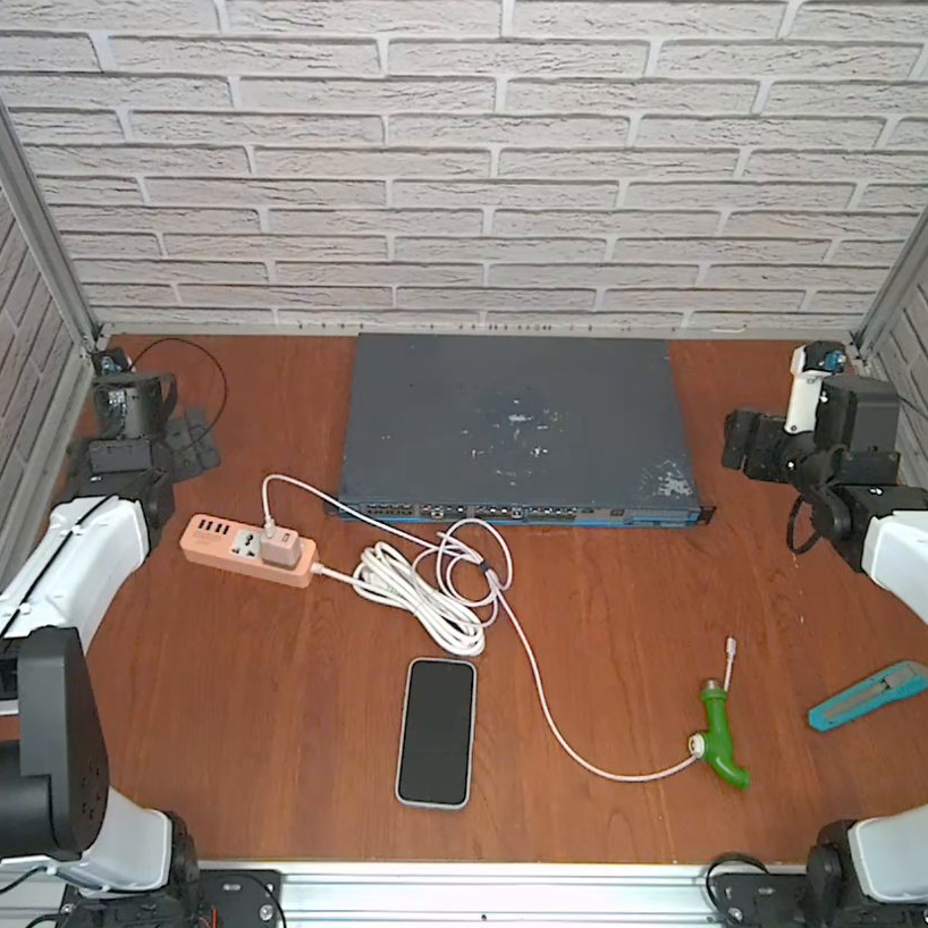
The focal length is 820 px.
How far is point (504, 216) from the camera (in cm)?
110.7
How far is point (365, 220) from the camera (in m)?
1.12
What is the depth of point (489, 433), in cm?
106.8
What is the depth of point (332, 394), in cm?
115.9
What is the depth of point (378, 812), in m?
0.82
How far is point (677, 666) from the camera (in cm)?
91.3
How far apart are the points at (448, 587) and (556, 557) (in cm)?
14.0
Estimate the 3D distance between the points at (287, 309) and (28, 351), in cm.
35.8
